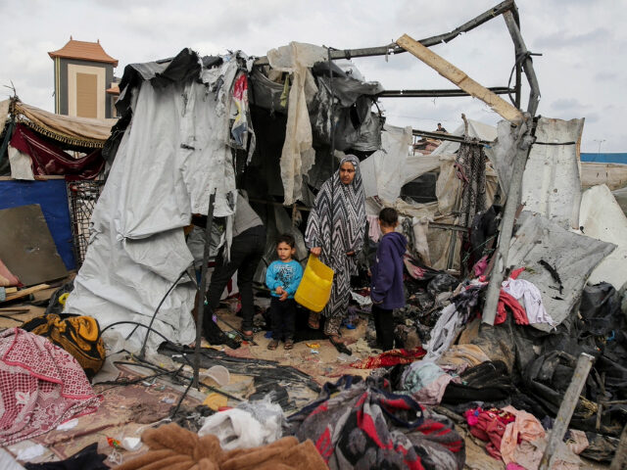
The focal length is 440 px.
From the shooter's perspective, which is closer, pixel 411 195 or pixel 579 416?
pixel 579 416

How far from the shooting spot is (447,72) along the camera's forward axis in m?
3.84

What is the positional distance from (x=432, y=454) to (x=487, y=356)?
177 cm

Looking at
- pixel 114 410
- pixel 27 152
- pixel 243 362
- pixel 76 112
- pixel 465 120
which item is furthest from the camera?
pixel 76 112

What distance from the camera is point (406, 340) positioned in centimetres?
505

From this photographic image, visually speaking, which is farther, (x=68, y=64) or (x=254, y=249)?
(x=68, y=64)

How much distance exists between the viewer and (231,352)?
14.6ft

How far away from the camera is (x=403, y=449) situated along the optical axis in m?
2.11

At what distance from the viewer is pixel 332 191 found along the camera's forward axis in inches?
189

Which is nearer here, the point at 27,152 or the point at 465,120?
the point at 27,152

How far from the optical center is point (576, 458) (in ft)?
9.13

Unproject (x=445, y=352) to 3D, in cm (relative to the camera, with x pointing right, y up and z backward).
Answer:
(116, -103, -389)

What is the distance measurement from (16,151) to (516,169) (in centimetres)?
661

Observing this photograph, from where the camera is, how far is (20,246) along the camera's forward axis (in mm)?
6309

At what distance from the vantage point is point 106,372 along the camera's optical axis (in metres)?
3.70

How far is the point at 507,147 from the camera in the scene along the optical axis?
13.2ft

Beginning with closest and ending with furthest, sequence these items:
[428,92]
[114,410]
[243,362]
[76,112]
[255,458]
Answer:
[255,458]
[114,410]
[243,362]
[428,92]
[76,112]

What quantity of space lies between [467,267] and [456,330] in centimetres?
314

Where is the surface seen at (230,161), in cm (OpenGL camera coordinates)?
(-84, 75, -450)

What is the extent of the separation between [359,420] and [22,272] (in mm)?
5888

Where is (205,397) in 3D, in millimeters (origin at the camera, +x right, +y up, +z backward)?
(-816, -1223, -3338)

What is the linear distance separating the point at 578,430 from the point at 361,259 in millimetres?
4294

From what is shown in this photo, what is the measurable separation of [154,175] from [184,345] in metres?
1.78
